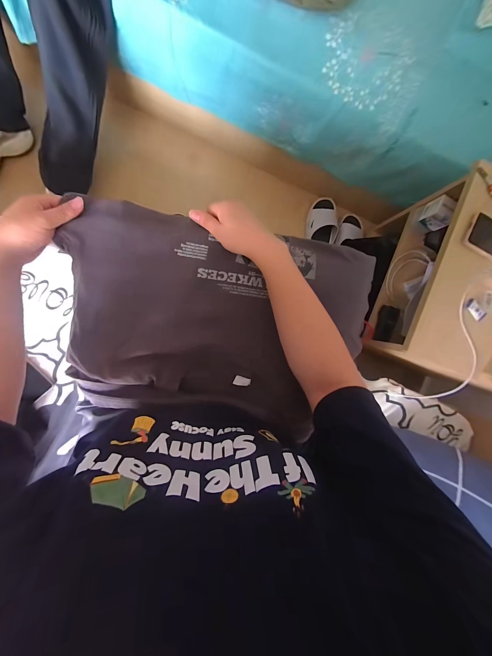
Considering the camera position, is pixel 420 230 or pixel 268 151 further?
pixel 268 151

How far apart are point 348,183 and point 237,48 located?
48.1 centimetres

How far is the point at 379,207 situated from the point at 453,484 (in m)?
0.828

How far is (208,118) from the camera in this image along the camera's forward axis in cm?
73.8

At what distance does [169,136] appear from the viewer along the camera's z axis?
748 mm

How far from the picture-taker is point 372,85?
56.6 centimetres

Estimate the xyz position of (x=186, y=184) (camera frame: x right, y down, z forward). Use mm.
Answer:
(-207, -503, 831)

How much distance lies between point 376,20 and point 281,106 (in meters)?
0.249

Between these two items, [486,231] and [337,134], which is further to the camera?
[486,231]

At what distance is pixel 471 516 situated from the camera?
0.480 metres

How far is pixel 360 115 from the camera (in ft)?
1.945

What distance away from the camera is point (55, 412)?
525 mm

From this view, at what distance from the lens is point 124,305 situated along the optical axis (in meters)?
0.350

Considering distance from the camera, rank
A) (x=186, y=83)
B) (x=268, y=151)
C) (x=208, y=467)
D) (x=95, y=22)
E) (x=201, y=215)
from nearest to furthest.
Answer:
(x=208, y=467), (x=201, y=215), (x=95, y=22), (x=186, y=83), (x=268, y=151)

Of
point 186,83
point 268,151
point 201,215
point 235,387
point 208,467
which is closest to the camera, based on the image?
point 208,467

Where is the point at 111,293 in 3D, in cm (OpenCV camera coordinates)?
(-19.6, -5.0, 34.5)

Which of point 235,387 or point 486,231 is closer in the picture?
point 235,387

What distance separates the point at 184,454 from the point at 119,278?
0.839 feet

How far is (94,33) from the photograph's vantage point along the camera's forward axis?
21.53 inches

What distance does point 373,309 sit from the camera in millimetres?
715

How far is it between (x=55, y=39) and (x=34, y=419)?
828 millimetres

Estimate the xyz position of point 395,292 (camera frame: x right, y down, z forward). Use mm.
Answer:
(440, -105, 699)
